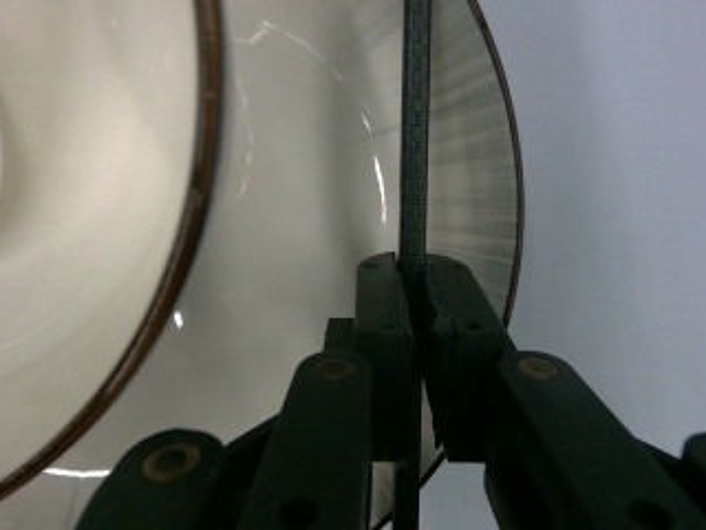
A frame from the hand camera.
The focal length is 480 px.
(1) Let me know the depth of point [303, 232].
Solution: Roughly 4.6 inches.
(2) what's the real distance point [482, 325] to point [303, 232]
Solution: Roughly 2.3 inches.
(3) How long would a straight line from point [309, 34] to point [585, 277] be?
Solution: Roughly 4.0 inches.
